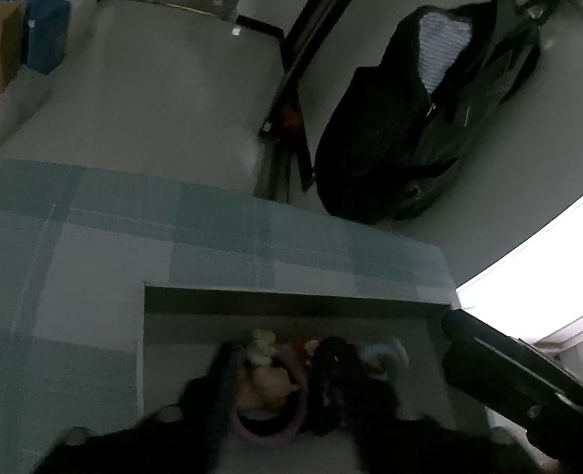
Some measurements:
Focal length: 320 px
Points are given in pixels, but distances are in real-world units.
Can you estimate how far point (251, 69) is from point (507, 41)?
roughly 135.9cm
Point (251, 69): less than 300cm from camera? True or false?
true
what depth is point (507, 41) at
roughly 30.4cm
